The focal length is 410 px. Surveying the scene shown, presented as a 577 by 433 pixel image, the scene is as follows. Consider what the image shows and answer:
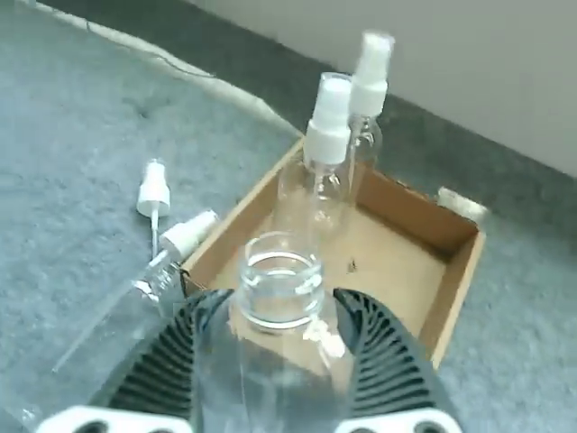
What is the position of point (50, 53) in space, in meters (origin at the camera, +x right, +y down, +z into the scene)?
(-0.239, -0.157, 0.391)

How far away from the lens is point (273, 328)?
0.10 meters

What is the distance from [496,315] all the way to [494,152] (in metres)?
0.18

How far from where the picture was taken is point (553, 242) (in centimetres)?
35.0

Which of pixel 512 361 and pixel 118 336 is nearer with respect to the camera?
pixel 118 336

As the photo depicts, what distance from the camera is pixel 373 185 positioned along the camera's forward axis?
0.32 meters

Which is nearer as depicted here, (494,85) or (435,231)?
(435,231)

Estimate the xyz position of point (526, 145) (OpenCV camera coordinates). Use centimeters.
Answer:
(22.7, -7.1, 40.5)

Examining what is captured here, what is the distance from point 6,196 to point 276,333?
0.28 m

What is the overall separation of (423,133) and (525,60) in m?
0.10

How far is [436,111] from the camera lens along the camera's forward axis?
42.5 centimetres

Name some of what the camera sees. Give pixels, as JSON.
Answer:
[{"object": "uncapped bottle", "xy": [280, 275]}]

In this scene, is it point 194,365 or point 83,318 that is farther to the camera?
point 83,318

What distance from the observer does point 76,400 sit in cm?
22.6

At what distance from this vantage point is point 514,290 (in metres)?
0.32

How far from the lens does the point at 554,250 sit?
0.34 metres

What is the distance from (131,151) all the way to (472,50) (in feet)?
1.03

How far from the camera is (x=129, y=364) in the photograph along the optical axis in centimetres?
8.5
